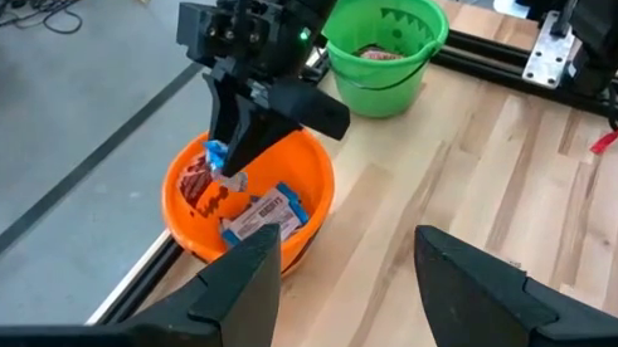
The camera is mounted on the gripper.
- point-to-point distance the surface at 8,301–the surface at 29,69: 129.1 cm.
- the surface at 314,102 observed depth: 28.9 cm.
- depth separation the surface at 376,147 to the surface at 29,69: 152.8 cm.
- 3D dist the surface at 87,200 to the surface at 449,63: 147.1 cm.
